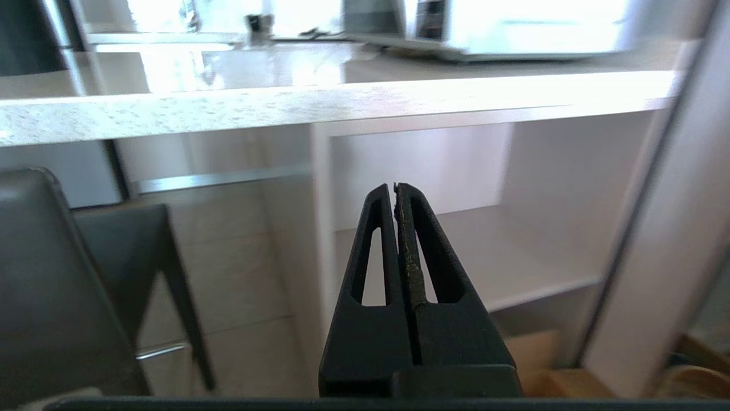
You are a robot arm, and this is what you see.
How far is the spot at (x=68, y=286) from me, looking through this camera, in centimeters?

37 cm

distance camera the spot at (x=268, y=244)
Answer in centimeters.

161 cm

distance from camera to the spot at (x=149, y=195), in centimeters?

203 cm

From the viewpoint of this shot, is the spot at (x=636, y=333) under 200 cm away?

Yep

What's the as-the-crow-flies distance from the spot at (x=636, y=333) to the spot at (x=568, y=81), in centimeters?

52 cm

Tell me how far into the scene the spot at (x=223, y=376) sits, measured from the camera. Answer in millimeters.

1020 mm

